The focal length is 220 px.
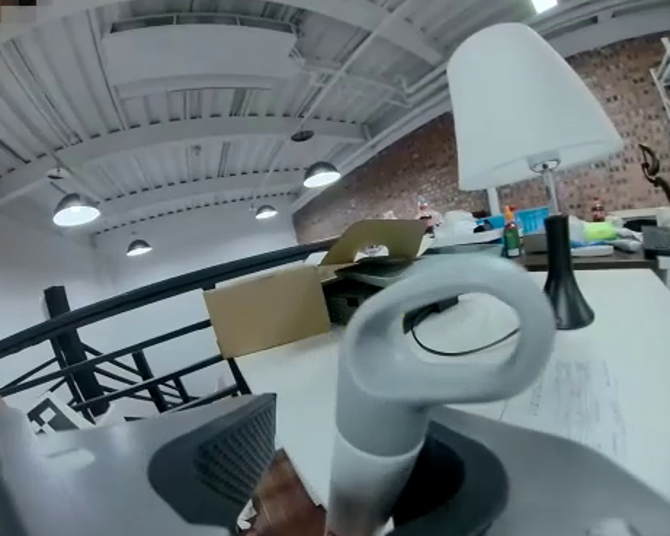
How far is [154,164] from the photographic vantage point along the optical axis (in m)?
2.723

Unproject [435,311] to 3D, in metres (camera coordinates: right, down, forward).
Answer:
(0.180, 0.076, 0.372)

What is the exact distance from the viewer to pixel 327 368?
27.8 centimetres

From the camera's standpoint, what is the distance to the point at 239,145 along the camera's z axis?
3251 millimetres

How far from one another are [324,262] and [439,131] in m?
3.280

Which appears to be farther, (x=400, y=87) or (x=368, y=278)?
(x=400, y=87)

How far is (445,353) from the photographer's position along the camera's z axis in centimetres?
23.6

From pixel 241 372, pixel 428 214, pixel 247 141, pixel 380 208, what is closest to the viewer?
pixel 241 372

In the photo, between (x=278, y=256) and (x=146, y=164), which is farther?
(x=146, y=164)

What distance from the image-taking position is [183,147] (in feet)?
8.767

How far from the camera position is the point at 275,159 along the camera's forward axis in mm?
4003

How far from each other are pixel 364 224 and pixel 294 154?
4.538 metres

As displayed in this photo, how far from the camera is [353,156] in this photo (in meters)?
3.879

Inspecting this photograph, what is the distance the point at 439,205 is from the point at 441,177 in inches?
15.26

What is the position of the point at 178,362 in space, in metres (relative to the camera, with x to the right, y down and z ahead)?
(-3.896, 2.298, 4.420)

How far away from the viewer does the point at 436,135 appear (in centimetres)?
271.8

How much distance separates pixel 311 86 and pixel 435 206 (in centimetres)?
231.9
